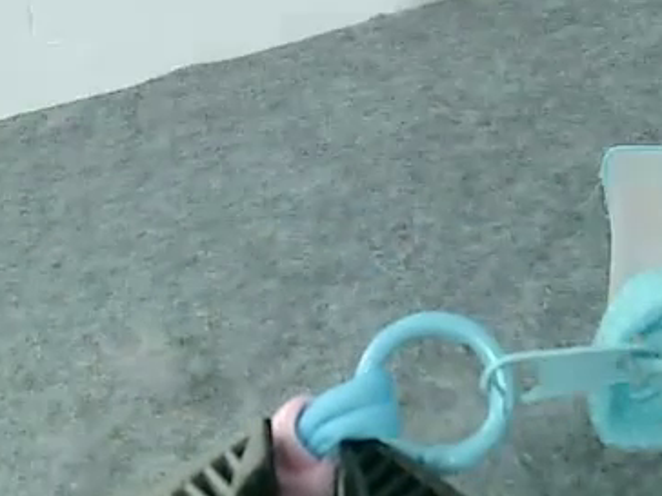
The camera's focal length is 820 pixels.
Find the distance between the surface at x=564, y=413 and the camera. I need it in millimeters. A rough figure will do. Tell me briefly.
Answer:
Depth: 258 millimeters.
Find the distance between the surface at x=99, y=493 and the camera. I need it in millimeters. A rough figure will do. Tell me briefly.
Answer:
Depth: 278 millimeters.
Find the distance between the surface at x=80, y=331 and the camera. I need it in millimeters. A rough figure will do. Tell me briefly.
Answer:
Depth: 333 millimeters.
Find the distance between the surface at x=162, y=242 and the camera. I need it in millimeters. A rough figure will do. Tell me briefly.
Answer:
Depth: 357 millimeters.
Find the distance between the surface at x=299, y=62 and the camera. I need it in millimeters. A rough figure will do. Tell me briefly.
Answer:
Depth: 422 millimeters.
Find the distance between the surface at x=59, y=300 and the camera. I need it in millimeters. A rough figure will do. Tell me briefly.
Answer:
Depth: 349 millimeters.
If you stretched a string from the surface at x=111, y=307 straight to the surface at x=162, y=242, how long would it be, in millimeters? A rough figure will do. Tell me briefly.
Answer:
Estimated: 37 millimeters.
